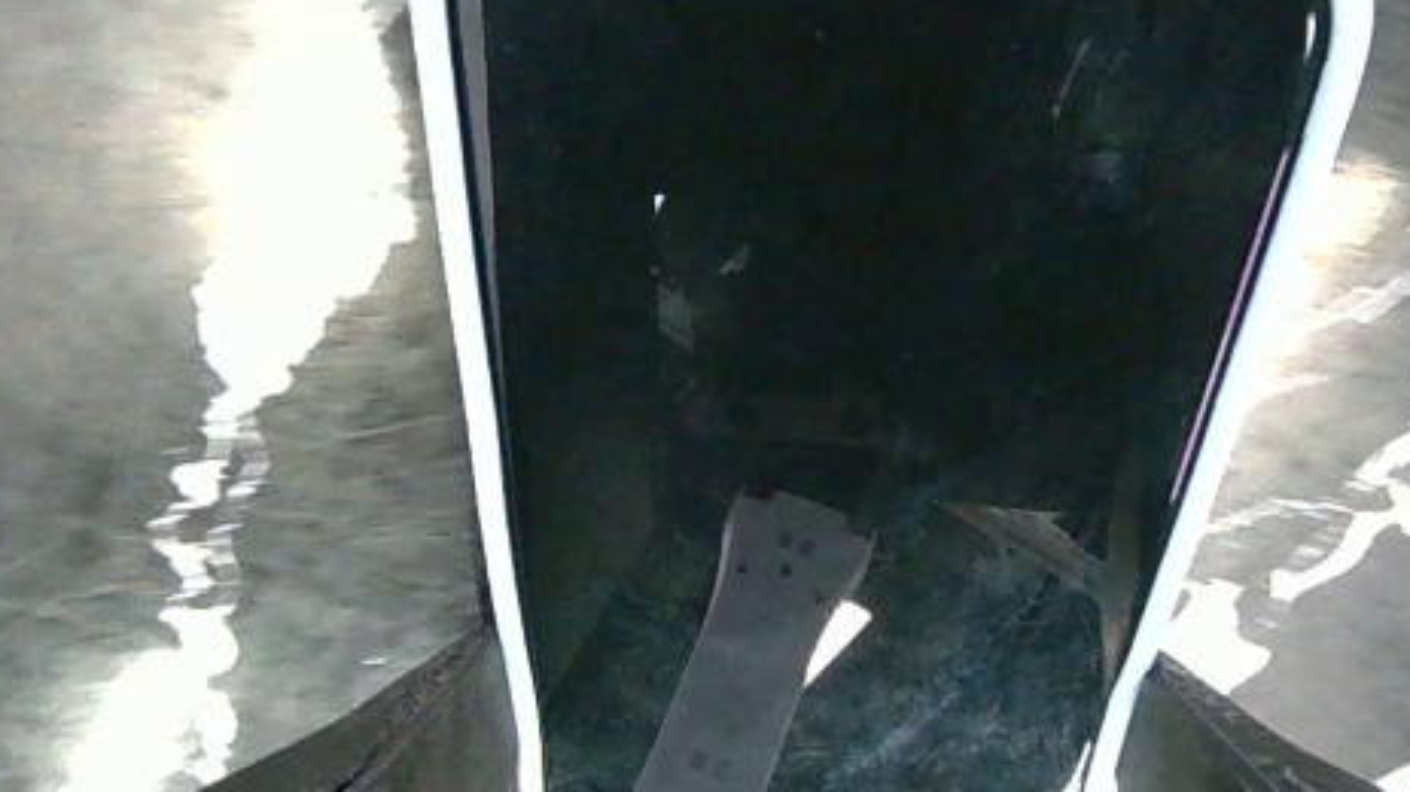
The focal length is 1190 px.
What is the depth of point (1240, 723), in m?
0.114
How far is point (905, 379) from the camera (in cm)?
11.8
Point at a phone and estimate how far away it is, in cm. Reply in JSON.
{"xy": [884, 132], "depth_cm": 10.4}
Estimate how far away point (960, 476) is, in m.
0.125
